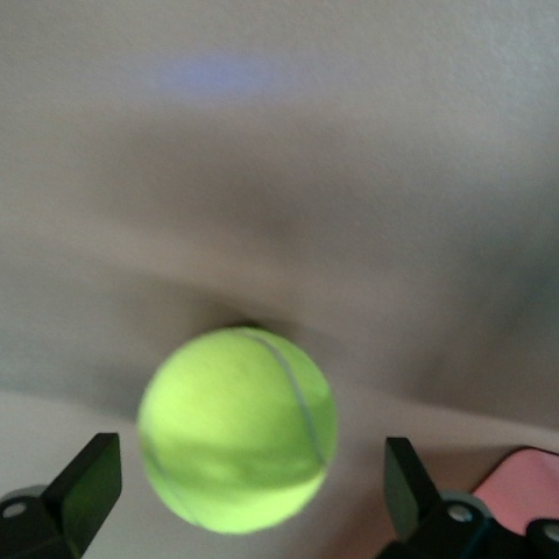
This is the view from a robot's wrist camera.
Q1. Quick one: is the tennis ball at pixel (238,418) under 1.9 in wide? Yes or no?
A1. No.

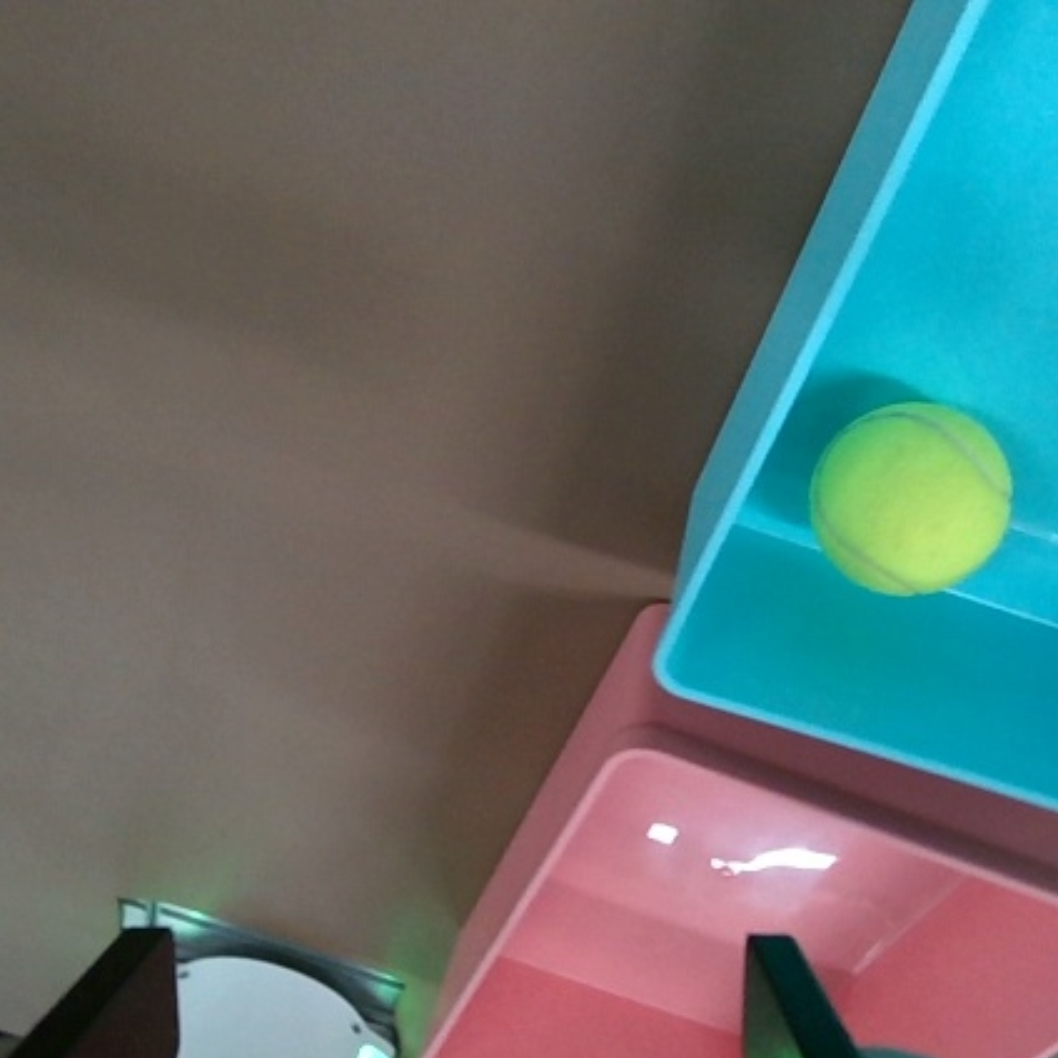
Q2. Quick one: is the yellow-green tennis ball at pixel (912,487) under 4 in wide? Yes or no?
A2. Yes.

